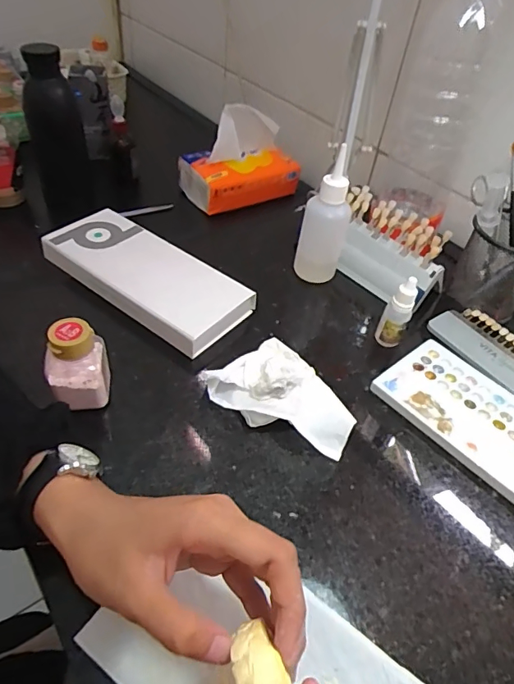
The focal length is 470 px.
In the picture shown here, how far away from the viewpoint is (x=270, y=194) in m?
0.778

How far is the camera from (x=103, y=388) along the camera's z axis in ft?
1.211

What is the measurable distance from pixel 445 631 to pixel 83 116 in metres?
0.852

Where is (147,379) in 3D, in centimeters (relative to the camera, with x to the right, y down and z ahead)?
(-9.6, 3.3, 41.1)

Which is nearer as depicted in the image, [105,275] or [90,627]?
[90,627]

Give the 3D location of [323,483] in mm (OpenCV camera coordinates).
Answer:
(50, 107, 355)

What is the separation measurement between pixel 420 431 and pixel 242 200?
49.8 centimetres

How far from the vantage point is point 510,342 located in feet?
1.573

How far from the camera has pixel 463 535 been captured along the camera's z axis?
1.101 ft

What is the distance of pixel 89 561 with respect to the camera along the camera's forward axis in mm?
232

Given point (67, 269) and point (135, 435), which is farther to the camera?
point (67, 269)

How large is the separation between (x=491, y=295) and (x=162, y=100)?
2.885 feet

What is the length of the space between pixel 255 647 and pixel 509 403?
32.0 cm

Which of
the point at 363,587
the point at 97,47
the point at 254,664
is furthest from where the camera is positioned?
the point at 97,47

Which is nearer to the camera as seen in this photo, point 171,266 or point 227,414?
point 227,414

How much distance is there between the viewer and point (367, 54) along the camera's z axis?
0.524 meters

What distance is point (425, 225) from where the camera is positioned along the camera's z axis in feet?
1.631

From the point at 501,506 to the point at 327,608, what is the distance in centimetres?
16.1

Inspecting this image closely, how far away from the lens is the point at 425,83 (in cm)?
52.5

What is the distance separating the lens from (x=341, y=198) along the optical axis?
46.6cm

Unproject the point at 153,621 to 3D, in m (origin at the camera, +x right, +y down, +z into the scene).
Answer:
(-0.045, 0.120, 0.202)

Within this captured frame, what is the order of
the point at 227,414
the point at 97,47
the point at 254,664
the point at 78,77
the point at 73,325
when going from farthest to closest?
1. the point at 97,47
2. the point at 78,77
3. the point at 227,414
4. the point at 73,325
5. the point at 254,664

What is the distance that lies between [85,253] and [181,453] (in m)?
0.253
